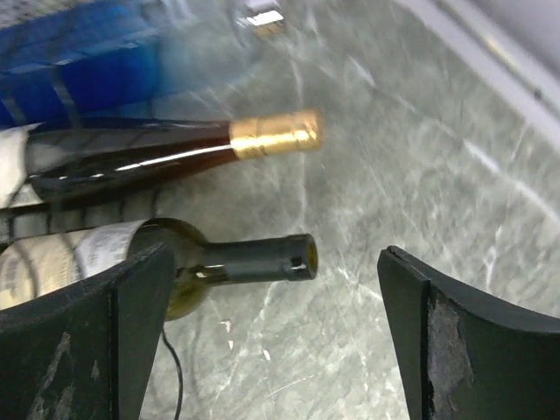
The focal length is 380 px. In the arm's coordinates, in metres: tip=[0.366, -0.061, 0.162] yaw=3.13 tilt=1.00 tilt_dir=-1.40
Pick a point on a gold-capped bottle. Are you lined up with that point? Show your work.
Gold-capped bottle: pixel (12, 273)
Where the gripper would land if it went straight down: (337, 252)
Error right in the image ≈ -0.226 m
Error up in the image ≈ -0.017 m
Image right, in the arm's axes = (cos(yaw), sin(yaw)) = (cos(3.13), sin(3.13)) = (-1.000, 0.012)
Image up, in the arm's axes = (-sin(yaw), cos(yaw)) = (-0.012, -1.000)
Move = error right × image right + error up × image up = -0.226 × (-1.000, 0.012) + (-0.017) × (-0.012, -1.000) = (0.226, 0.014) m
New position = tip + move = (0.366, -0.061) + (0.226, 0.014) = (0.592, -0.047) m
Length of the move = √(0.226² + 0.014²) = 0.226 m
Lined up (within 0.02 m)? 0.226 ≥ 0.02, so no
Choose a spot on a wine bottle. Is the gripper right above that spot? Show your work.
Wine bottle: pixel (10, 171)
Where the gripper would land if it went straight down: (337, 252)
Error right in the image ≈ -0.232 m
Error up in the image ≈ 0.059 m
Image right, in the arm's axes = (cos(yaw), sin(yaw)) = (cos(3.13), sin(3.13)) = (-1.000, 0.012)
Image up, in the arm's axes = (-sin(yaw), cos(yaw)) = (-0.012, -1.000)
Move = error right × image right + error up × image up = -0.232 × (-1.000, 0.012) + 0.059 × (-0.012, -1.000) = (0.231, -0.062) m
New position = tip + move = (0.366, -0.061) + (0.231, -0.062) = (0.597, -0.123) m
Length of the move = √(0.231² + (-0.062)²) = 0.239 m
Lined up (within 0.02 m)? 0.239 ≥ 0.02, so no
